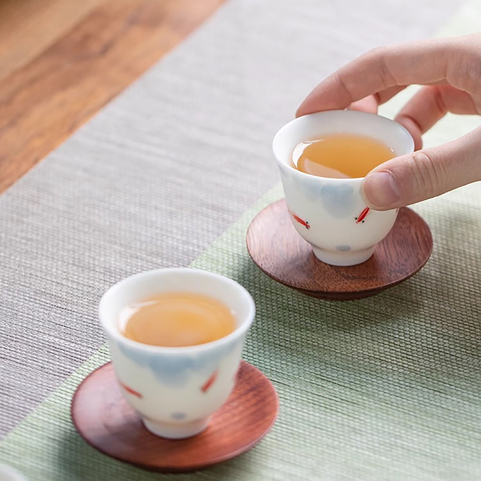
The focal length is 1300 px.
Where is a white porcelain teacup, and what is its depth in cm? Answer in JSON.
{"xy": [175, 370], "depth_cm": 49.0}
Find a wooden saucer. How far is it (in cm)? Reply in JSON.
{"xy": [173, 454], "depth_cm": 51.2}
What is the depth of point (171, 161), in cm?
73.2
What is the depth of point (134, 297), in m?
0.522
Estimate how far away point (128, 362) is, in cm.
49.4
